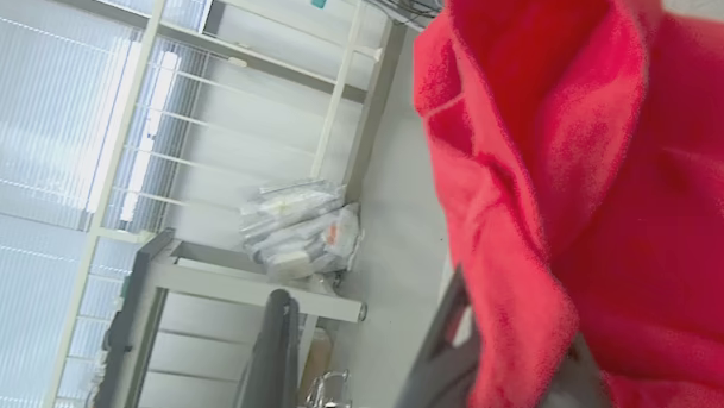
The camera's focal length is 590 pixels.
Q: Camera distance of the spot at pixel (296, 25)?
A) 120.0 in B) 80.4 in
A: A) 120.0 in
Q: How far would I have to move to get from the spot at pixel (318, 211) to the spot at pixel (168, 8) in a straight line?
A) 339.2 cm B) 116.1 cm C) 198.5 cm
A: B) 116.1 cm
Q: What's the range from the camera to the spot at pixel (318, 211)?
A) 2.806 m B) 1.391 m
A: A) 2.806 m
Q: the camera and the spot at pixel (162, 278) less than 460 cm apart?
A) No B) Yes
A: B) Yes
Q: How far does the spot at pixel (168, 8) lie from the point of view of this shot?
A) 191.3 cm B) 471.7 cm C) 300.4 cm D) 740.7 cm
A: C) 300.4 cm
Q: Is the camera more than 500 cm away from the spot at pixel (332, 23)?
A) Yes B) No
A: B) No
